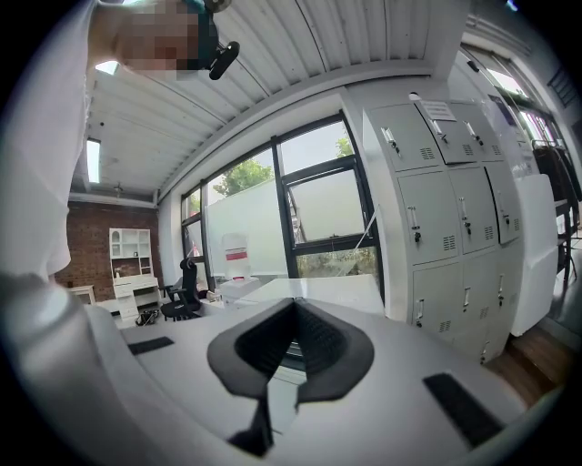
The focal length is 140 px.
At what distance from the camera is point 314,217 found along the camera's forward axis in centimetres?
166.6

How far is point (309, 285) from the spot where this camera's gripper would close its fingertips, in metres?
0.426

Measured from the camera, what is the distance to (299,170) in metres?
1.570

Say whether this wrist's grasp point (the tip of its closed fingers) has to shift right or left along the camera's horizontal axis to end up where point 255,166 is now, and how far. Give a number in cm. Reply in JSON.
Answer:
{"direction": "left", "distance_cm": 57.5}

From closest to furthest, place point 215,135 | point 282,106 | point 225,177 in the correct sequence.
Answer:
point 282,106, point 215,135, point 225,177

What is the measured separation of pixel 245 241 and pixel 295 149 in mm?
1342

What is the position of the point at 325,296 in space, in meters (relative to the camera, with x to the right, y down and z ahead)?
(0.092, 0.187, 0.375)

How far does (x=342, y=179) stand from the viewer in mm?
1483

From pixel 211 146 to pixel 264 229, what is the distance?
153.8 centimetres

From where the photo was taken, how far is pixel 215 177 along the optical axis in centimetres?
229.0

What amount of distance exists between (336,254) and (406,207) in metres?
1.020

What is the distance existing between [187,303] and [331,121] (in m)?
3.185

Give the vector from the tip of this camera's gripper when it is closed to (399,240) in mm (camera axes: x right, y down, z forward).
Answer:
(554, -8, 500)

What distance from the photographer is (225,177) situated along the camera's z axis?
2209 mm

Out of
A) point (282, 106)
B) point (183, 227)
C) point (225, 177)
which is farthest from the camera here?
point (183, 227)

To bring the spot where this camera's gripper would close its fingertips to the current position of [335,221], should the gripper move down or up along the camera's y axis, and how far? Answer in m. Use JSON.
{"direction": "up", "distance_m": 0.174}

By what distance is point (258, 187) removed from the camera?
74.88 inches

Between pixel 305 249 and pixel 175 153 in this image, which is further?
pixel 175 153

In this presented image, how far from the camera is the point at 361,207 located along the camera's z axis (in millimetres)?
1441

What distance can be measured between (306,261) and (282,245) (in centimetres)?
36.0

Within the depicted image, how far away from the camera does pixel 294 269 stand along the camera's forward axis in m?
1.547

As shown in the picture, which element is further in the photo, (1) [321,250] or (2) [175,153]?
(2) [175,153]

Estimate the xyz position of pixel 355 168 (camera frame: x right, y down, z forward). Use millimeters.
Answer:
(650, -664, 1307)

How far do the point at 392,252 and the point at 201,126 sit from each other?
2.711 m

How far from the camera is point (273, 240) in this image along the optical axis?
177.9cm

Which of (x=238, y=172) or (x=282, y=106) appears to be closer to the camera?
(x=282, y=106)

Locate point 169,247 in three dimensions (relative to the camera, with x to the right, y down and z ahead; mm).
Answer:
(-2800, 343, 2500)
